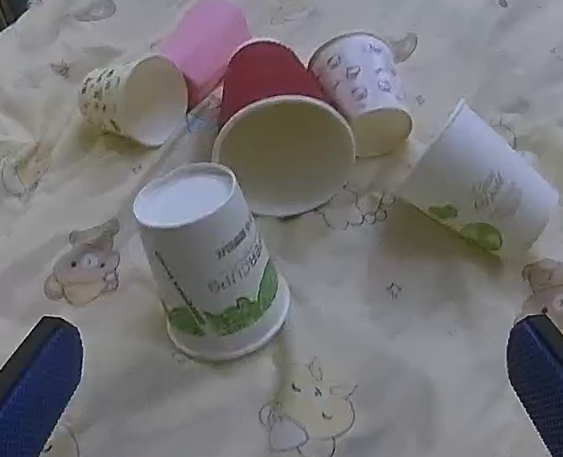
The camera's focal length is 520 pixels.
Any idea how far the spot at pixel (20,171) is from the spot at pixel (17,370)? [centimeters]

I get 35.2 cm.

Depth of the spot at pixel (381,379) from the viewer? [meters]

Depth: 0.249 m.

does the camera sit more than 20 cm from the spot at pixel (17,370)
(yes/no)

No.

